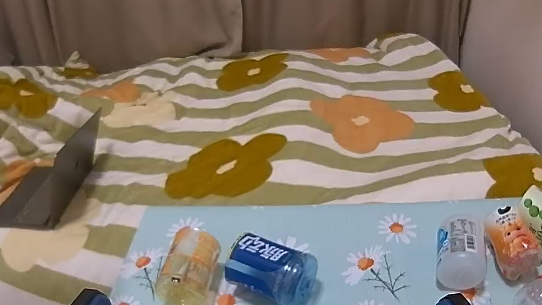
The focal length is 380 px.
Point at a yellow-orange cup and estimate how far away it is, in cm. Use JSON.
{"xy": [188, 271], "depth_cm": 39.4}
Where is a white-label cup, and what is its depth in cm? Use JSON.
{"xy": [461, 251], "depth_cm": 38.1}
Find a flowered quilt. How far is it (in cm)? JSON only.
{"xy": [252, 128], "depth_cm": 102.4}
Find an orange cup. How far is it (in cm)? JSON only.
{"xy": [515, 247], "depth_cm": 38.2}
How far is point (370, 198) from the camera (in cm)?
72.2
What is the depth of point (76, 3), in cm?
142.0
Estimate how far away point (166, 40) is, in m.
1.505
